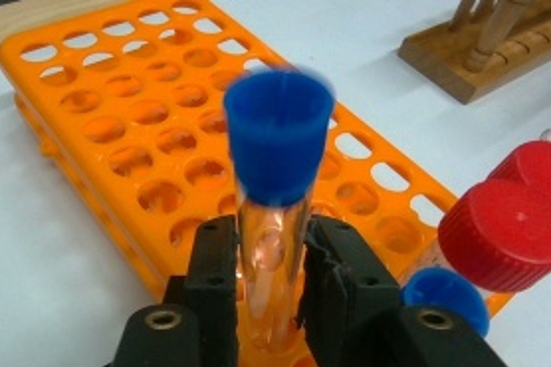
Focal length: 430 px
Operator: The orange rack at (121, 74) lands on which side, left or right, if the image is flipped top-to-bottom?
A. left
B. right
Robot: A
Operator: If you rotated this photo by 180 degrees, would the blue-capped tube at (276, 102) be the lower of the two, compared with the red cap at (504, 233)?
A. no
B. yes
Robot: B
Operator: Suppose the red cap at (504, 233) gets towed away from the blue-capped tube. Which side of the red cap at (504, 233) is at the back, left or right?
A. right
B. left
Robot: B
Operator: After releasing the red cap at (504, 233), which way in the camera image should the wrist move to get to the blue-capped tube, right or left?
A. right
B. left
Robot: B
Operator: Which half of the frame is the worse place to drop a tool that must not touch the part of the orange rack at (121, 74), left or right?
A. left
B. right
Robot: A
